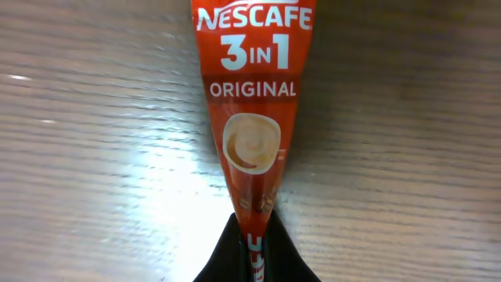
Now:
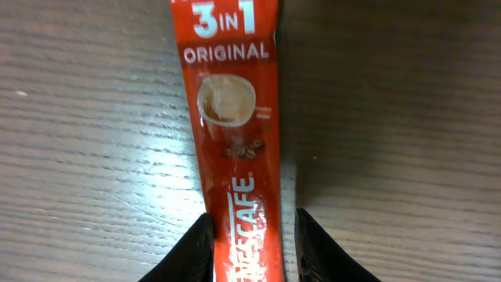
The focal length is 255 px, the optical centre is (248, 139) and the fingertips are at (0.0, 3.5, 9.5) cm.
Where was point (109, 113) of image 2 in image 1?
[127, 137]
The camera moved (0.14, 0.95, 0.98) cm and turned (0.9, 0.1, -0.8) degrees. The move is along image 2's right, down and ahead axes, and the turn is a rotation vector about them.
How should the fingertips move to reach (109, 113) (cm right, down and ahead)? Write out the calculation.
Match in image 1: (127, 137)
Lens distortion: small
Without the rotation = (127, 137) rotated by (-0.9, -0.1, 0.8) degrees = (126, 139)
Parallax in y = 139 − 113 = 26 px
Pixels from centre = 139 − 139 = 0 px
Depth = (focal length × move down − pixels from centre × move ahead) / parallax = (255 × 0.95 − 0 × 0.98) / 26 = (242.25 − 0) / 26 = 242.25 / 26 = 9.3 cm
Right of the camera = (x − centre x) × depth / focal length = (109 − 248) × 9.3 / 255 = -5.1 cm
Down from the camera = (y − centre y) × depth / focal length = (113 − 139) × 9.3 / 255 = -0.9 cm
From the fingertips = (right, down, depth) − fingertips = (-5.1, -0.9, 9.3) − (0.0, 3.5, 9.5) = (-5.1, -4.4, -0.2) cm
Between the fingers? no
